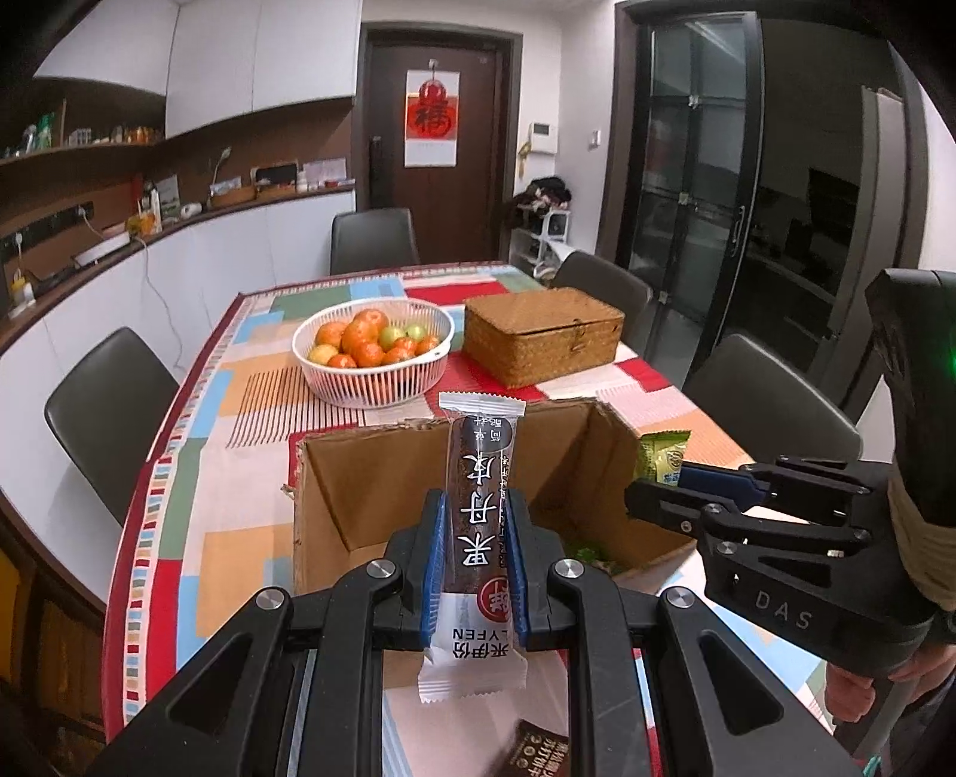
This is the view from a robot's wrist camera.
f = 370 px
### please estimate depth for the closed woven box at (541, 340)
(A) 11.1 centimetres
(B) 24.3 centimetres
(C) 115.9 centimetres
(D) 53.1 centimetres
D

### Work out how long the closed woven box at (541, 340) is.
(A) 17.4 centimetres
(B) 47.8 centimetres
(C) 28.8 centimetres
C

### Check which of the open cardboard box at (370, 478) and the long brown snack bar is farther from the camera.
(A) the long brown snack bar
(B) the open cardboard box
B

